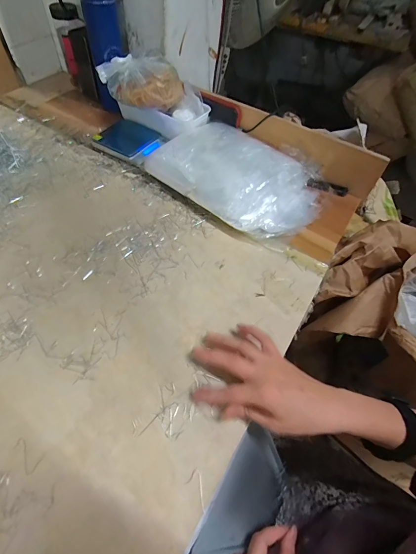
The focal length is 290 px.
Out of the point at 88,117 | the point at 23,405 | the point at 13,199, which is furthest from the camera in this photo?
the point at 88,117

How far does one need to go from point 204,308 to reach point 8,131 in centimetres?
55.5

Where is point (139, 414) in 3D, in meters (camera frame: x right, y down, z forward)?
(-0.076, 0.152, 0.325)

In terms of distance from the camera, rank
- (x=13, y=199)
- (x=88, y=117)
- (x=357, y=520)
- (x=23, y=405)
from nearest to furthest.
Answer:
(x=23, y=405), (x=357, y=520), (x=13, y=199), (x=88, y=117)

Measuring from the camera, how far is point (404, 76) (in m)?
1.265

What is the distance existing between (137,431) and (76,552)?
0.342ft

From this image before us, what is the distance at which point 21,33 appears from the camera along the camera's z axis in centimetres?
64.8

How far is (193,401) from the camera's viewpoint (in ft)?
1.105

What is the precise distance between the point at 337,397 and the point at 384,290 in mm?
289

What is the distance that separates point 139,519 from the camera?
0.907 ft

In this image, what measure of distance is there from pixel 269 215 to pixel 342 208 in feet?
0.550

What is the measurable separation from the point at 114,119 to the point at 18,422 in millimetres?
606

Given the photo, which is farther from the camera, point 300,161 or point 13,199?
point 300,161

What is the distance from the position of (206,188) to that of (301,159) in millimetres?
197

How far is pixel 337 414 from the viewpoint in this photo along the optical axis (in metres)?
0.306

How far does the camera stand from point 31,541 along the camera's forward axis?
25.9 centimetres

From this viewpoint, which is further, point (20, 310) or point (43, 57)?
point (43, 57)

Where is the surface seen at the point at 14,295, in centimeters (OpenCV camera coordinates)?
(-26.1, 2.5, 39.5)

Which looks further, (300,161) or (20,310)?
(300,161)

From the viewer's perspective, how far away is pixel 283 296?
0.435 meters

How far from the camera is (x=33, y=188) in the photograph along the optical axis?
513mm

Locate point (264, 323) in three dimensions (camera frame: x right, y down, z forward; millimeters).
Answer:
(79, 65, 409)

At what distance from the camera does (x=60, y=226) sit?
465 millimetres
